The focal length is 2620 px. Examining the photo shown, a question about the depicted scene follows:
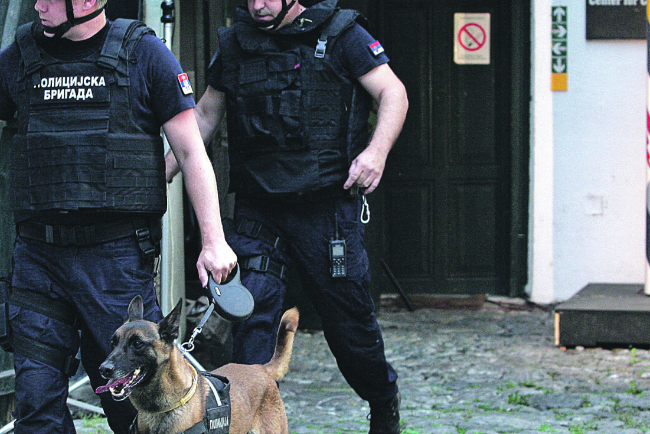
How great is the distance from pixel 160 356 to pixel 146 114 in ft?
3.91

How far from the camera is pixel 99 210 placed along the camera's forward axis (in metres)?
8.11

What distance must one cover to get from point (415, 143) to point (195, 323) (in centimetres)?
810

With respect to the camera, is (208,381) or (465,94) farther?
(465,94)

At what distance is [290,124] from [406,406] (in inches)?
152

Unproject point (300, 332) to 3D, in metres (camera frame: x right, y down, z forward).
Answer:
(-0.18, 0.85, 19.40)

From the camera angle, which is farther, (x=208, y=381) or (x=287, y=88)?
(x=287, y=88)

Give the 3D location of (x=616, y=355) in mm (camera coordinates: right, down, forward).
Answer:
(1927, 915, 17373)

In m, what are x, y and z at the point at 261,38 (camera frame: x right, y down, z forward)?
(-0.26, -0.73, 10.81)

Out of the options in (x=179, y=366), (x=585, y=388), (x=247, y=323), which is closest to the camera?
(x=179, y=366)

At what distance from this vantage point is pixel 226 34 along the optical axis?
36.0 ft

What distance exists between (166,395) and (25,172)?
1152 mm

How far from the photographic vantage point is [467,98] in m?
22.7

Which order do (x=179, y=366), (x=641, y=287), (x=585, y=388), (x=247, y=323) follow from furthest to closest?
(x=641, y=287)
(x=585, y=388)
(x=247, y=323)
(x=179, y=366)

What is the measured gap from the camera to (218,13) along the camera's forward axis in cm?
1656

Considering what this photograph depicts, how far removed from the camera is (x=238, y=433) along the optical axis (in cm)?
792

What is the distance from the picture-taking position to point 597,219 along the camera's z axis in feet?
72.6

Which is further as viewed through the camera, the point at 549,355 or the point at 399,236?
the point at 399,236

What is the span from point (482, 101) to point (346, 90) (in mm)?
11787

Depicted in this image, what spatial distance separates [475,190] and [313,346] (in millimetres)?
4978

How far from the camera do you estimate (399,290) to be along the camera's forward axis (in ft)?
72.0

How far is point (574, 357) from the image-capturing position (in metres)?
17.3

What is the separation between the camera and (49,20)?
8.11 metres
